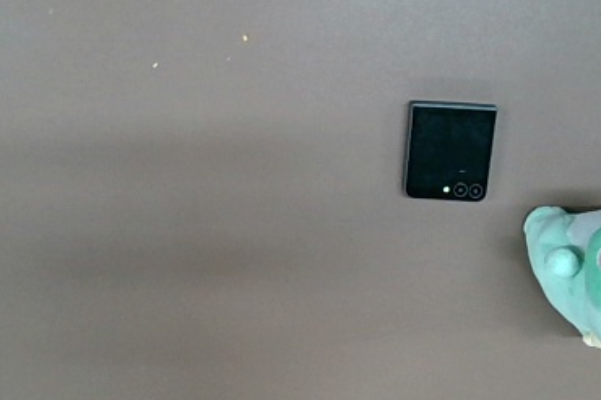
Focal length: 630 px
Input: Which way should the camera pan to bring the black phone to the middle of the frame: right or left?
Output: right
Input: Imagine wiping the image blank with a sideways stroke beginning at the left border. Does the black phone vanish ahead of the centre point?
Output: no
